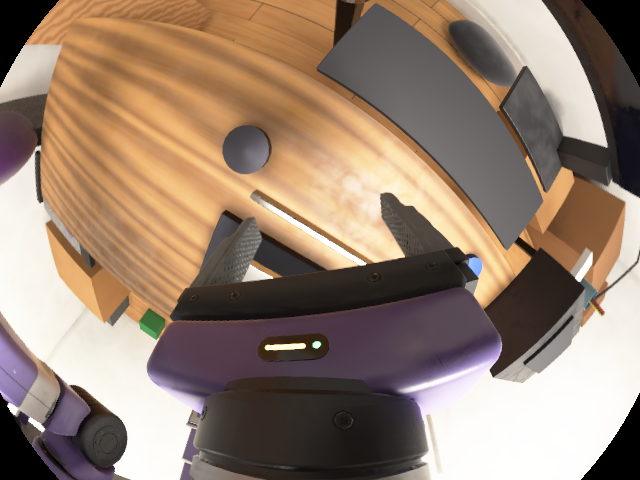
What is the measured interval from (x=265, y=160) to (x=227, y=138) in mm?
63

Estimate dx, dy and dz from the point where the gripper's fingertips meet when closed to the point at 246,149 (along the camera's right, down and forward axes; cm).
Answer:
(-9.4, -9.8, 6.5)

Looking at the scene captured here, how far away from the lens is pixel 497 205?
0.892 feet

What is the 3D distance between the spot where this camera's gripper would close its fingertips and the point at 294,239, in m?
0.153

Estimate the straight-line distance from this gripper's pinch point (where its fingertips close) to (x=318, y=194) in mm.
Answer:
120

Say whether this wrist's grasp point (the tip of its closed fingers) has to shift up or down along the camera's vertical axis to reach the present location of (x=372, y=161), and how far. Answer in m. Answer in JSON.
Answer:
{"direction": "up", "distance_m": 0.087}

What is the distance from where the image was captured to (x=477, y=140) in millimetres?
228

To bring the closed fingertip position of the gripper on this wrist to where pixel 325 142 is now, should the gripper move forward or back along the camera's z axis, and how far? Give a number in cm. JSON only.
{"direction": "forward", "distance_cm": 7.7}

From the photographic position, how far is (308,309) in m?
0.062

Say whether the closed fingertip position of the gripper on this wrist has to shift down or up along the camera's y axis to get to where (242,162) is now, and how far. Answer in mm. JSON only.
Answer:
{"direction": "up", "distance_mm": 83}

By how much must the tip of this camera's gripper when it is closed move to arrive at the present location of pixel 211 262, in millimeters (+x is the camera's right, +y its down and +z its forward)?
(-67, 35, -62)

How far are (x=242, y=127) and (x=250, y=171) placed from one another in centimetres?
6.2

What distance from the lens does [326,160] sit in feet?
0.897

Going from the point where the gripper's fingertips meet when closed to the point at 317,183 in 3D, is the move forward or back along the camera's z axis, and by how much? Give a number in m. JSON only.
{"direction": "forward", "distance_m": 0.105}

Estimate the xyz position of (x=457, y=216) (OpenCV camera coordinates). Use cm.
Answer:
(22.8, -3.9, 30.2)

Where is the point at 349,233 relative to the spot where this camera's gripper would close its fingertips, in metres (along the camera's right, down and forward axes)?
(0.047, 0.010, 0.139)

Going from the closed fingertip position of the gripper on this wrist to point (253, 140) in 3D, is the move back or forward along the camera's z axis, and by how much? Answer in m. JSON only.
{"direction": "forward", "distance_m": 0.061}

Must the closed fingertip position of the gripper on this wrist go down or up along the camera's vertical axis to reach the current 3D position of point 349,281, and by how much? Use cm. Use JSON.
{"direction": "down", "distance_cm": 3.4}

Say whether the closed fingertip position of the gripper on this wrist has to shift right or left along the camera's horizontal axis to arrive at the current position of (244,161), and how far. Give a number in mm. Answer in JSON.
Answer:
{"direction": "left", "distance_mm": 99}

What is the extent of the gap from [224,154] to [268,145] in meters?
0.064
